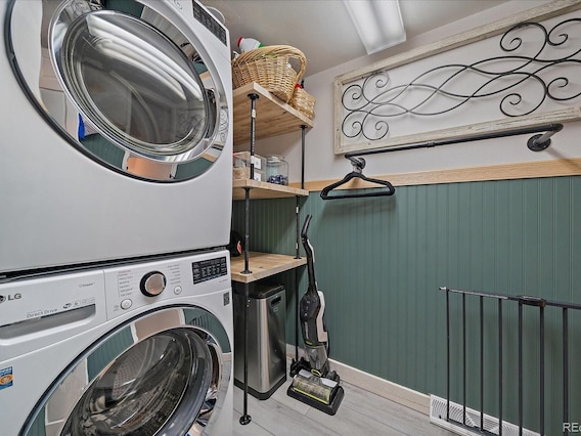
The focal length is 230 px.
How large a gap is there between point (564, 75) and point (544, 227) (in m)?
0.67

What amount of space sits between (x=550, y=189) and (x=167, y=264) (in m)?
1.52

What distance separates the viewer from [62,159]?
0.51m

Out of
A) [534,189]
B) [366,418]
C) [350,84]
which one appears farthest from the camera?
[350,84]

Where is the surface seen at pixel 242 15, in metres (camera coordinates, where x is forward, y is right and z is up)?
(1.21, -0.24, 1.06)

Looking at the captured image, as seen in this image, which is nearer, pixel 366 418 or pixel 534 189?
pixel 534 189

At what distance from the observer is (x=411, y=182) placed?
1.24m

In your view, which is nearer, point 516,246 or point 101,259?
point 101,259

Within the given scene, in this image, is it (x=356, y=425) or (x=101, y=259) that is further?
(x=356, y=425)

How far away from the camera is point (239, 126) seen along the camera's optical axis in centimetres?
156

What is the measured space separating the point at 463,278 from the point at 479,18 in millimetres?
1316

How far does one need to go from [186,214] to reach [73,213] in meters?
0.26

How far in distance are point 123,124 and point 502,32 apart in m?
1.65

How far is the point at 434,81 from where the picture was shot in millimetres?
1207

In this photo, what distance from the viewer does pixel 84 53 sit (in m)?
0.59

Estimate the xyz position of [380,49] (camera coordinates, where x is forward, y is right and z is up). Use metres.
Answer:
(1.30, 0.52, 0.98)

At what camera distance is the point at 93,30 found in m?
0.60

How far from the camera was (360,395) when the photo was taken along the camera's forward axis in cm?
132

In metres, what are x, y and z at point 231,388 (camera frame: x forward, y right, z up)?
(0.85, -0.21, -0.62)

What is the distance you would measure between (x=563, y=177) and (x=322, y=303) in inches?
48.8

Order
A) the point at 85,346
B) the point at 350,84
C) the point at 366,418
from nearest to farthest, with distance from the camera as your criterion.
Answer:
the point at 85,346, the point at 366,418, the point at 350,84

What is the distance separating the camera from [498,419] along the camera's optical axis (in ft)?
3.35

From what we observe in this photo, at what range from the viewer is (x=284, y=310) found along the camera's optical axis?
1522mm
